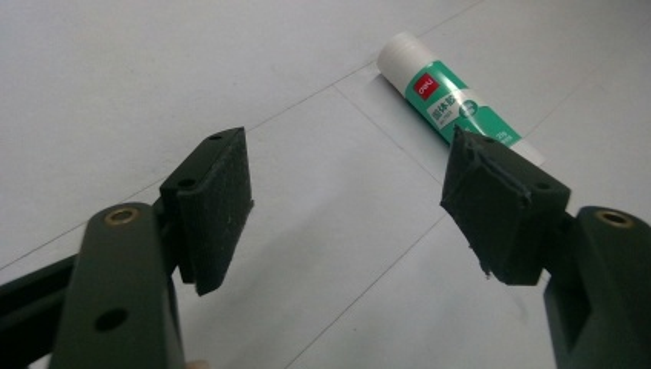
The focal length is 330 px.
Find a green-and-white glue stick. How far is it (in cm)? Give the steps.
Pixel: (432, 88)
Endpoints: (438, 131), (473, 93)
Apparent size = √((473 − 438)² + (131 − 93)²) = 52 px
True size ≈ 2.4 cm
Distance from the camera = focal length × true size / apparent size = 330 × 2.4 / 52 = 15.2 cm
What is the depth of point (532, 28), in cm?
23.5
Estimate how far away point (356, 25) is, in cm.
21.4
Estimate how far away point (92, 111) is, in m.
0.157
